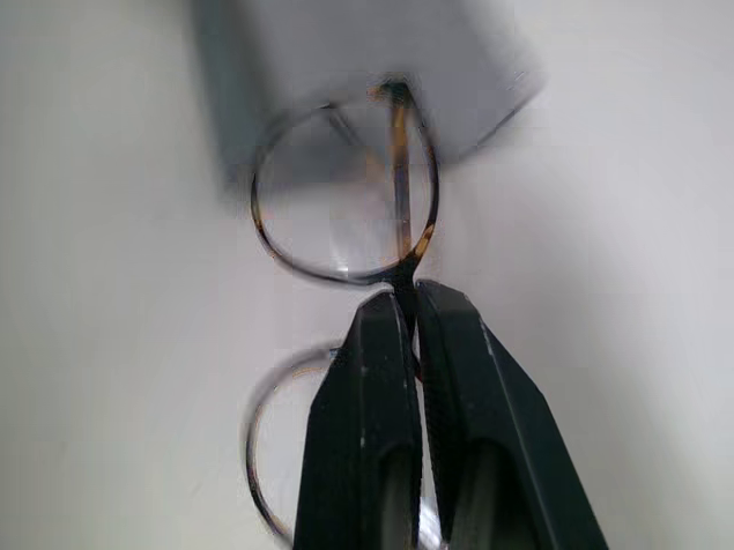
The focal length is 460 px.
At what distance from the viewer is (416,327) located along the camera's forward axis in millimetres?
87

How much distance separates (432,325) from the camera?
0.078 m

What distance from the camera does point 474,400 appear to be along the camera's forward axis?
2.49 inches

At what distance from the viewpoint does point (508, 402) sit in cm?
6.4

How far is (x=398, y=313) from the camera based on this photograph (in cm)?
8.3

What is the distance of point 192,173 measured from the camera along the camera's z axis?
0.169m

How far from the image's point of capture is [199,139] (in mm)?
175

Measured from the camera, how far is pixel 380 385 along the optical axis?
0.065 m

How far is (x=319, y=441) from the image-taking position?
0.203ft
